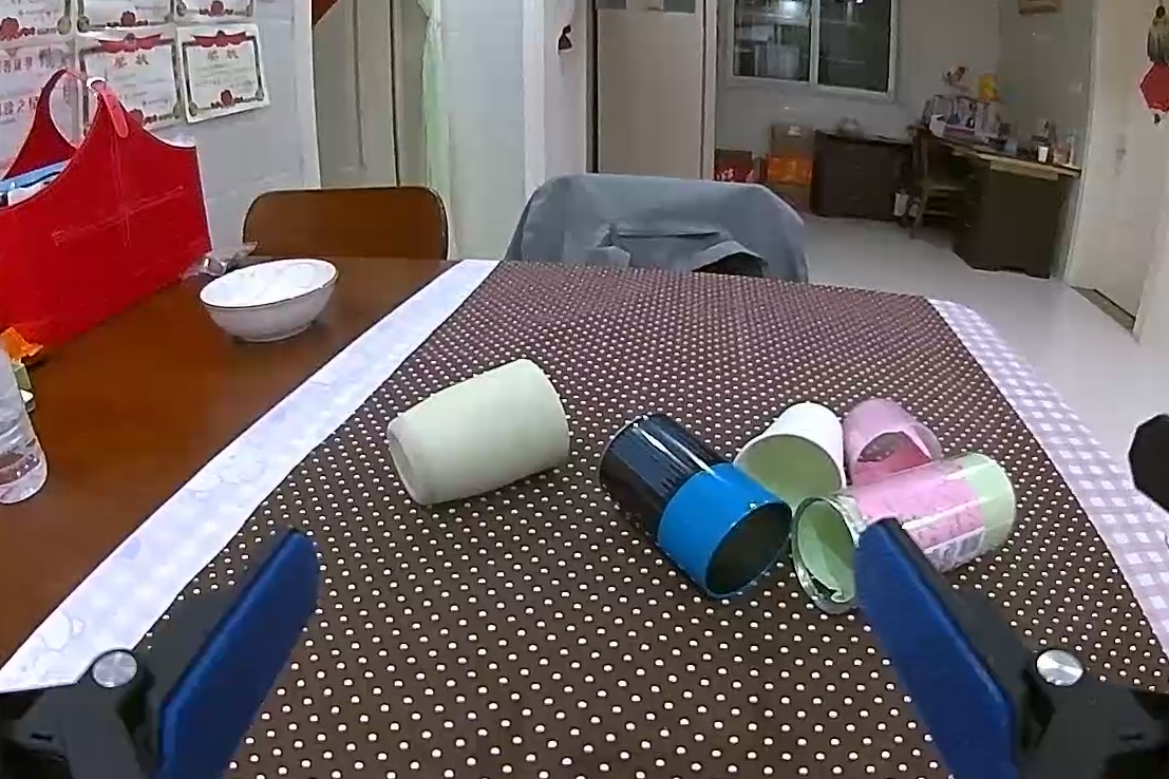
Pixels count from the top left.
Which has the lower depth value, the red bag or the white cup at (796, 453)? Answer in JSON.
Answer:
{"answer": "white cup"}
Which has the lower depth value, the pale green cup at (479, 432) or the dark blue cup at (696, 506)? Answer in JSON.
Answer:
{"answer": "dark blue cup"}
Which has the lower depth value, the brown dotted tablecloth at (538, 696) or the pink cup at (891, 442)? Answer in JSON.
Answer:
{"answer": "brown dotted tablecloth"}
